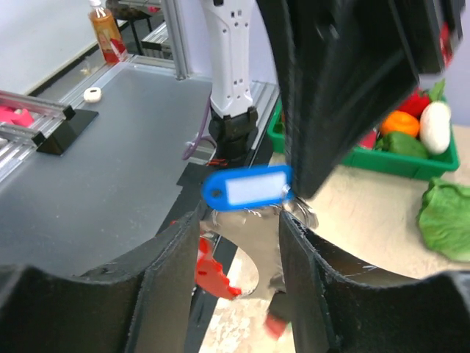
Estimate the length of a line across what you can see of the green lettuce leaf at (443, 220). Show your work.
Physical size ≈ 12.3 cm
Opposite edges: (443, 181), (443, 254)
Apparent size = 254 - 181 = 73 px
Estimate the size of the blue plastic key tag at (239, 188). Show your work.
Physical size ≈ 4.4 cm
Opposite edges: (202, 193), (290, 183)
Apparent size = √((290 - 202)² + (193 - 183)²) = 89 px
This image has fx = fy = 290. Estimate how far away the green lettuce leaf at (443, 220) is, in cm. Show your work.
Distance = focal length × physical size / apparent size = 290 × 12.3 / 73 = 48.9 cm
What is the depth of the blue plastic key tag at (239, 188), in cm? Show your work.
Distance = focal length × physical size / apparent size = 290 × 4.4 / 89 = 14.3 cm
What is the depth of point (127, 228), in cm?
54.0
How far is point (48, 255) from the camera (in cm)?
51.0
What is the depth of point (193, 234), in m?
0.130
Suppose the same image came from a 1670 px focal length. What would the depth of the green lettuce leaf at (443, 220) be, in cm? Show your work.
Distance = focal length × physical size / apparent size = 1670 × 12.3 / 73 = 281.4 cm
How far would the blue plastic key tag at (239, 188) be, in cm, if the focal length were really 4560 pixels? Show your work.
Distance = focal length × physical size / apparent size = 4560 × 4.4 / 89 = 225.4 cm
